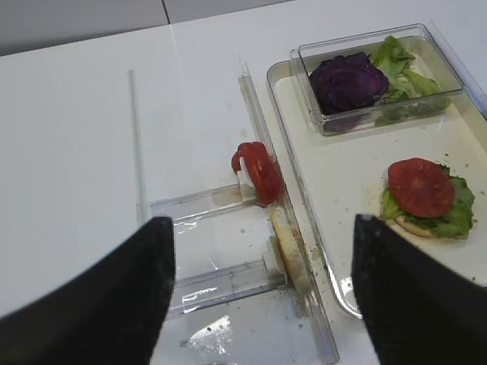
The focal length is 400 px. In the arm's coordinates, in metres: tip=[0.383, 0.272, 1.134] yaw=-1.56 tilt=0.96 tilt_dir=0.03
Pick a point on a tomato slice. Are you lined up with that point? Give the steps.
Tomato slice: at (419, 185)
Spot straight below the gripper: (269, 362)
Gap right in the picture ~ 0.173 m
Gap up in the picture ~ 0.169 m
Picture right, in the arm's axes = (cos(yaw), sin(yaw)) = (cos(-1.56), sin(-1.56)) = (0.011, -1.000)
Picture up, in the arm's axes = (-sin(yaw), cos(yaw)) = (1.000, 0.011)
Move = gap right * picture right + gap up * picture up = 0.173 * (0.011, -1.000) + 0.169 * (1.000, 0.011) = (0.171, -0.171) m
New position = tip + move = (0.383, 0.272) + (0.171, -0.171) = (0.554, 0.101) m
Distance to move = sqrt(0.171**2 + (-0.171)**2) = 0.242 m
Lined up (within 0.02 m)? 0.242 >= 0.02, so no
